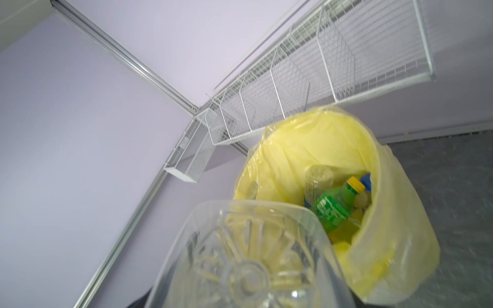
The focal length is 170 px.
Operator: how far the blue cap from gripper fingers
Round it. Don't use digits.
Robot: Thirty-five centimetres
